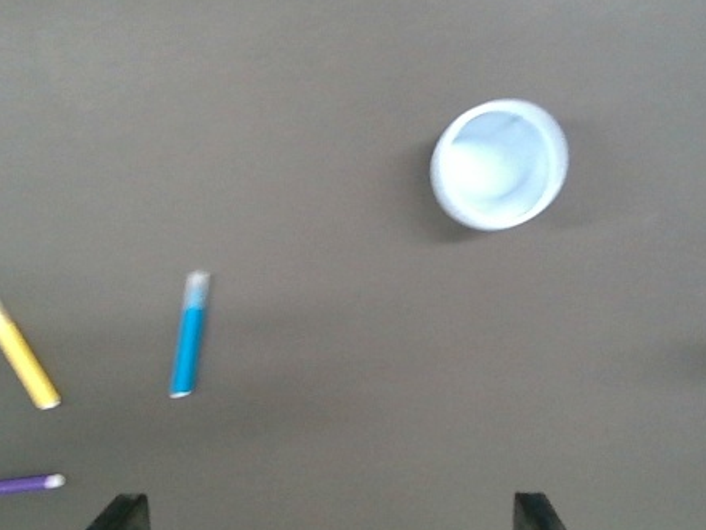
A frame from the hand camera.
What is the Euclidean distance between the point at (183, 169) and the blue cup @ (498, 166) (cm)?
28.3 centimetres
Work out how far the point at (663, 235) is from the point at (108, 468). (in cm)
60.8 centimetres
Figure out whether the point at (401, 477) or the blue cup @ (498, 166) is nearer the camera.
the blue cup @ (498, 166)
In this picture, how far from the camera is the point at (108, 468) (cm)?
66.7 centimetres
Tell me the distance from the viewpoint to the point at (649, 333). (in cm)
57.0 centimetres
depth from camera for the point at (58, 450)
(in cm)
66.8 centimetres
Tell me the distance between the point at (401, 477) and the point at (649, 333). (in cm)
28.2 centimetres
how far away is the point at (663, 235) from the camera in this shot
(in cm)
54.8 centimetres
